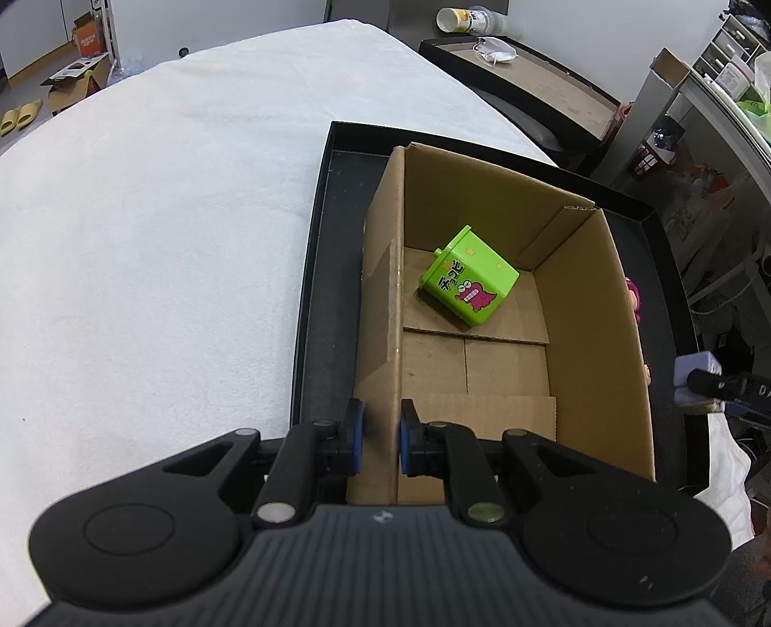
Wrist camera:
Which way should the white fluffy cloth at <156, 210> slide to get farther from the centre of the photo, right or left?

Left.

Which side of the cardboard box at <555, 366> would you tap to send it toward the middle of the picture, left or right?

Right.

